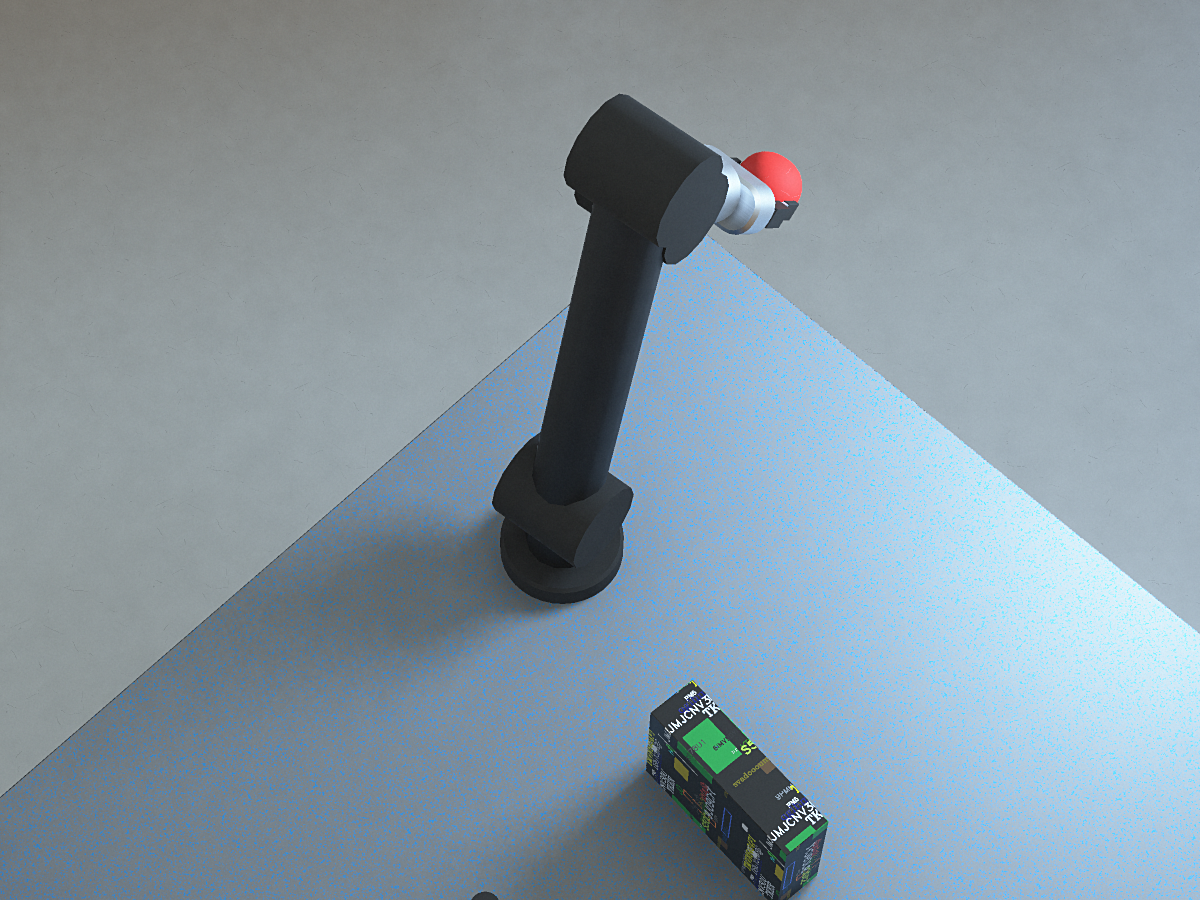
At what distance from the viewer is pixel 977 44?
5135mm

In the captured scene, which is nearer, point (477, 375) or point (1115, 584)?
point (1115, 584)

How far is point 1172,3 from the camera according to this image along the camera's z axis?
518.4 centimetres

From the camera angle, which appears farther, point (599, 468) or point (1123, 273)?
point (1123, 273)

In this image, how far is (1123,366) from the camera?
4.844m

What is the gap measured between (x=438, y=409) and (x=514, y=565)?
1.213m

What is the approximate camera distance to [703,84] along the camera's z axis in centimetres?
508.6

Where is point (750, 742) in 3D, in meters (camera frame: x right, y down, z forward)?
(0.160, 0.311, 3.362)

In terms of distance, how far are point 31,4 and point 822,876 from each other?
2.367 m

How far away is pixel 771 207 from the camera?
336.8cm

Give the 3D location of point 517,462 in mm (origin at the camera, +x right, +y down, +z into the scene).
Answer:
(-91, 14, 3499)

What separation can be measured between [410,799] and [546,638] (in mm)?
248

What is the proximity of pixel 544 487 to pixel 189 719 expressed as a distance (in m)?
0.478

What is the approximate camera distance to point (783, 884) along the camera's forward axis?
11.083 ft

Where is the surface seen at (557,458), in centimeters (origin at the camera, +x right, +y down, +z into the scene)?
(-4.6, 0.9, 342.6)

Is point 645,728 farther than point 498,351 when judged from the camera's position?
No

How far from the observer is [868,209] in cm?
497.5

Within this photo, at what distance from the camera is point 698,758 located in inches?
131.96

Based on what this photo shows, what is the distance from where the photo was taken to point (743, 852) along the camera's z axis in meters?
3.408

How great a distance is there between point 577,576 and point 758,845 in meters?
0.411

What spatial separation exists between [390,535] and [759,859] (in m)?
0.598
